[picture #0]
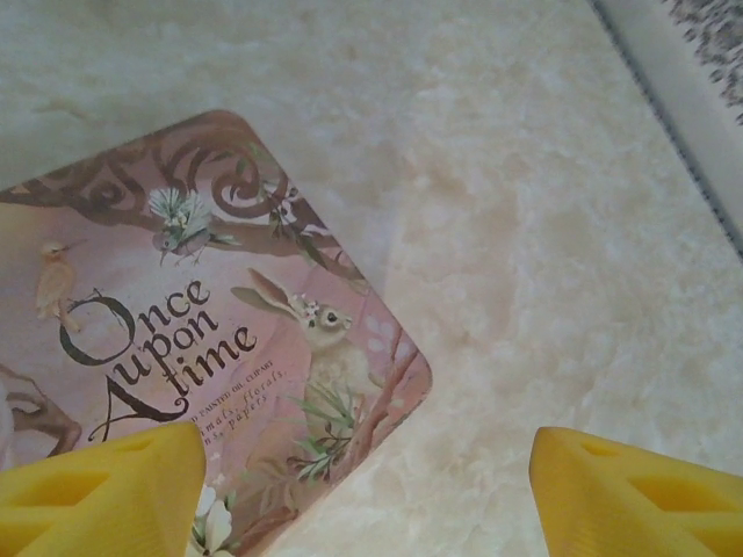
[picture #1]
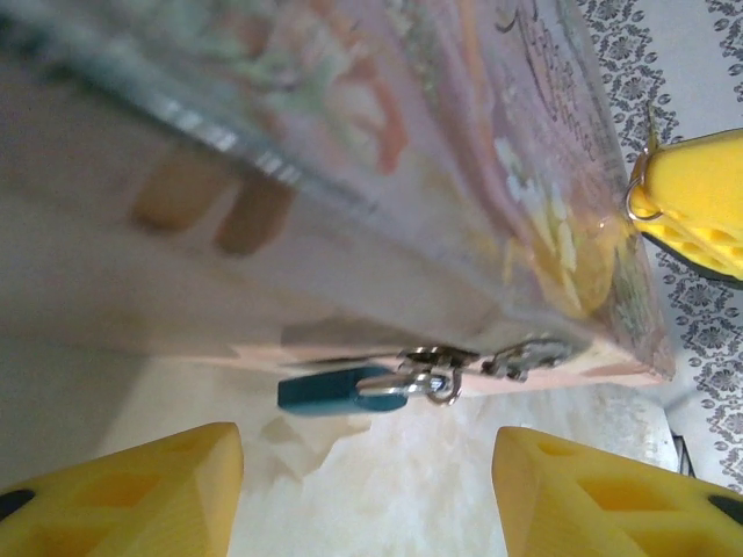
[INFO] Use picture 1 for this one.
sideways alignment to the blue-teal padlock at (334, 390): Left 0.7 cm
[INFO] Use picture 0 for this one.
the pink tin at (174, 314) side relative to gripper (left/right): Left
